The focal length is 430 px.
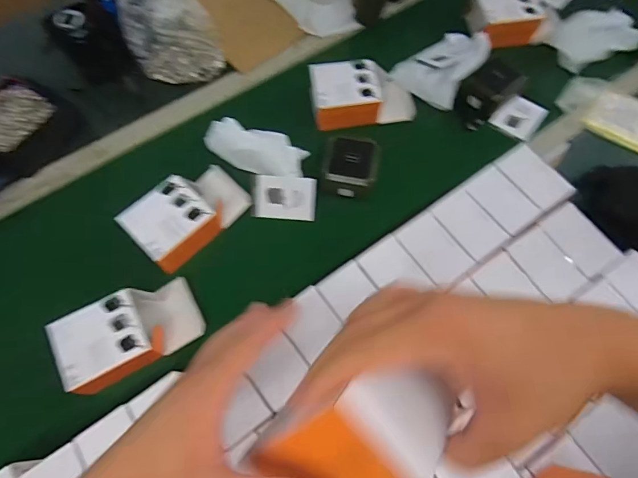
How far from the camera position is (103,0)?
0.819m

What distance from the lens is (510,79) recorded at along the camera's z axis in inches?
30.36

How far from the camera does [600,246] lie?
1.875 ft

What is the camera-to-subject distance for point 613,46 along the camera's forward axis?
0.849m

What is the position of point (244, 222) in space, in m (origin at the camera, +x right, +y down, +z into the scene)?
(-0.147, -0.032, 0.838)

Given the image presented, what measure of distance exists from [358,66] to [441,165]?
0.240 metres

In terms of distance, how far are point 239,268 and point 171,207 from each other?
23.6 cm

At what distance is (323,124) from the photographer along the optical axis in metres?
0.763

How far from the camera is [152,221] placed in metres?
0.641

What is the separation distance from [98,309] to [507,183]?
1.972 feet

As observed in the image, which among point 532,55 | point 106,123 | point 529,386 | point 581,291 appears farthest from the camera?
point 532,55

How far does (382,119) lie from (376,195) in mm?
145

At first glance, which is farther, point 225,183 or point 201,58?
point 201,58

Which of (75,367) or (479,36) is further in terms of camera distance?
(479,36)

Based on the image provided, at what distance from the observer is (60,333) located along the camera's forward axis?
572 millimetres

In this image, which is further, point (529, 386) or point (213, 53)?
point (213, 53)

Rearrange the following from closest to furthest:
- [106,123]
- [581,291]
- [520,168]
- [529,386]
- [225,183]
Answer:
1. [529,386]
2. [581,291]
3. [520,168]
4. [225,183]
5. [106,123]

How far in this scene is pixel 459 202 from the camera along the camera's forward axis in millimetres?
600

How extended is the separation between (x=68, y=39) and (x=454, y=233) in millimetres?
819

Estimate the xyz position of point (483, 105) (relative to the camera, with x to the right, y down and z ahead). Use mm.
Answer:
(306, -249, 794)

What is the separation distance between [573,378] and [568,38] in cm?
86.1

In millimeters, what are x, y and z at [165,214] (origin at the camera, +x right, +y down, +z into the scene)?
(-233, -38, 645)

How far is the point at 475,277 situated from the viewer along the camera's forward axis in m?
0.551
